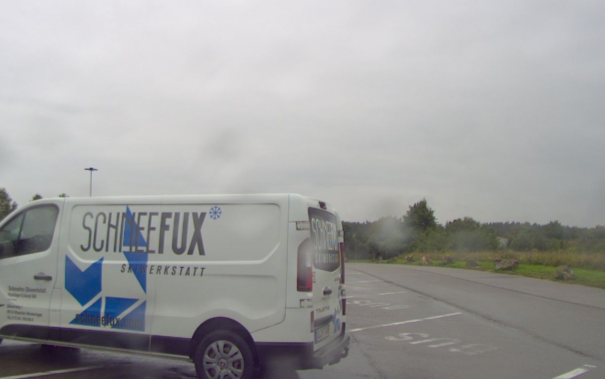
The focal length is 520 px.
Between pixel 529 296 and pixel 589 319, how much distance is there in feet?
13.8

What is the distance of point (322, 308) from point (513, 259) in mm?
24995

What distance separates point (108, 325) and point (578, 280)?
18760 mm

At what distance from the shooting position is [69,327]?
5.31 m

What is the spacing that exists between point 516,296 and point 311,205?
1152 cm

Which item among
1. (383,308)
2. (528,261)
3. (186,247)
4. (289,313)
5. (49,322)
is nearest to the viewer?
(289,313)

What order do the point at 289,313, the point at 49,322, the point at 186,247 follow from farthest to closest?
the point at 49,322, the point at 186,247, the point at 289,313

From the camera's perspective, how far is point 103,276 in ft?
17.4

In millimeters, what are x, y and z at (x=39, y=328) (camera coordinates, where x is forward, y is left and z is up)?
(5421, 2970, -1491)

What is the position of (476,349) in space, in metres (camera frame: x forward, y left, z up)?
(7.71, -2.49, -2.23)

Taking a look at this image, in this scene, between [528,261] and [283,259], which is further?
[528,261]

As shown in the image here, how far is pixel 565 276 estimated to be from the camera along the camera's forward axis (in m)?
21.1

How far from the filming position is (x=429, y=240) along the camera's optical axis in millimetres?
72726

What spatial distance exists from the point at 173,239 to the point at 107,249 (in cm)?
80

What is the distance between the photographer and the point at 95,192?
17.8 ft

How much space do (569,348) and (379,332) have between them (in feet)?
9.04

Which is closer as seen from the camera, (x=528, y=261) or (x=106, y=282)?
(x=106, y=282)

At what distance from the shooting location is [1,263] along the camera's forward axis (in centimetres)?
585

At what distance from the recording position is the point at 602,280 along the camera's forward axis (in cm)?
1908

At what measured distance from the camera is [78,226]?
5550 millimetres

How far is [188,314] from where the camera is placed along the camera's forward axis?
498 cm

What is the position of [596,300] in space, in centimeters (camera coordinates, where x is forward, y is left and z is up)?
(1375, -720, -269)

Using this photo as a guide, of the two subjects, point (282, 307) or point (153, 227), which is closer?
point (282, 307)
